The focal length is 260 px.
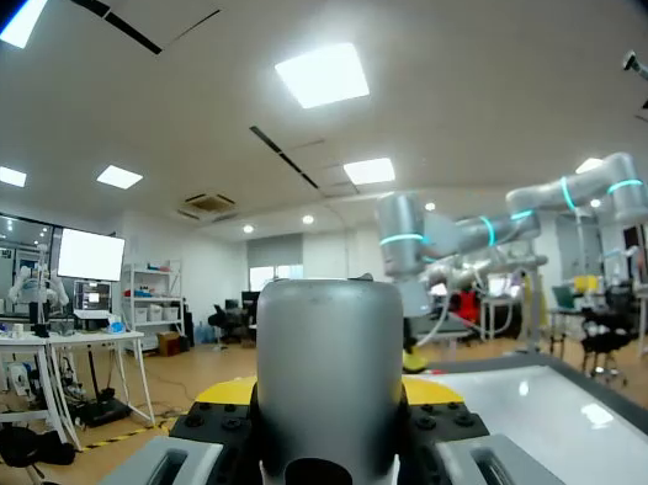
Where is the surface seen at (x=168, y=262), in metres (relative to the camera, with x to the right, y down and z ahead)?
(-3.019, 0.325, 4.404)

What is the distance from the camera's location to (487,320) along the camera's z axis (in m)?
4.05

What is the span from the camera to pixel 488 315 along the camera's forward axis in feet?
13.37

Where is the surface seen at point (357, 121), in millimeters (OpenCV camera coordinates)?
(324, -1218, 2393)

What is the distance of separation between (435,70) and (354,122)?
99.5cm

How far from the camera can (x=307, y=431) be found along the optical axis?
6.3cm

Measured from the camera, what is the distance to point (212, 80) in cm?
169.0

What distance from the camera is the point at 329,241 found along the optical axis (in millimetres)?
5389

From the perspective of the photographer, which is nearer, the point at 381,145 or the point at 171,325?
the point at 381,145

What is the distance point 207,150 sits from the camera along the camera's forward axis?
266.7cm

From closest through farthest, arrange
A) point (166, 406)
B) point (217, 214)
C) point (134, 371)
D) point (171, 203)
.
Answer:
point (166, 406), point (134, 371), point (171, 203), point (217, 214)

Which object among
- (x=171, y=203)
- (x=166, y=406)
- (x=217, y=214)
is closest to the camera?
(x=166, y=406)

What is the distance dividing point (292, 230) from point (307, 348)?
5.51 metres

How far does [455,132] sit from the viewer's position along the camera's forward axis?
2412mm

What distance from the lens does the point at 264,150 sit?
2.85 metres

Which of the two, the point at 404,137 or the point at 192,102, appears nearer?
the point at 192,102

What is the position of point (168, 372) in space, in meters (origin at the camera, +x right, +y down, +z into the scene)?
(-2.051, 1.619, 2.633)

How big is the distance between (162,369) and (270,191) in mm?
3068

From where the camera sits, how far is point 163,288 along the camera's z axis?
4302 mm

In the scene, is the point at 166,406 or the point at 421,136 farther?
the point at 421,136

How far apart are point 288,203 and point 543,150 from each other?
4085mm

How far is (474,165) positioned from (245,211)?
3.88 m

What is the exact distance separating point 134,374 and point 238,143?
307.6cm
